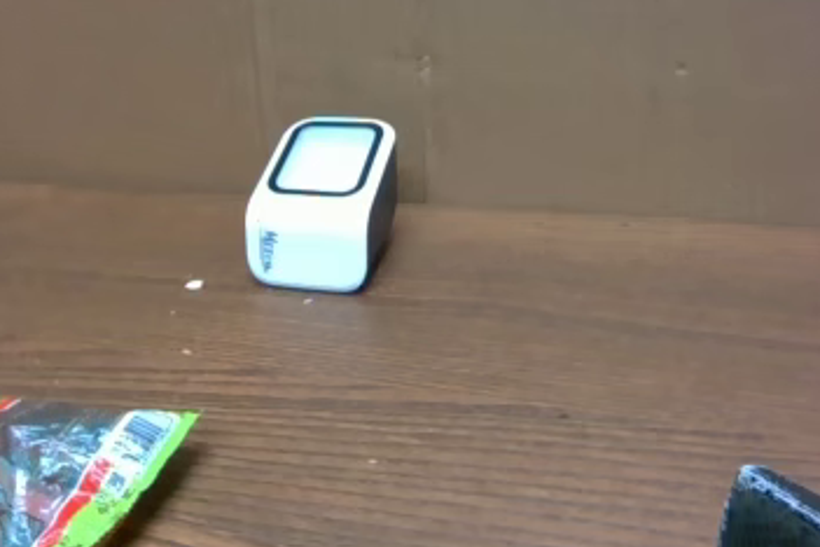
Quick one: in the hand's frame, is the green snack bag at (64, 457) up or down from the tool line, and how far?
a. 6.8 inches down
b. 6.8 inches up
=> a. 6.8 inches down
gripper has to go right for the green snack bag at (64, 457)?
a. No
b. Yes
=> a. No
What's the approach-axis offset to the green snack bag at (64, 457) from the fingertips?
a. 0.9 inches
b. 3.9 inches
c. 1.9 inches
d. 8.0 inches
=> d. 8.0 inches
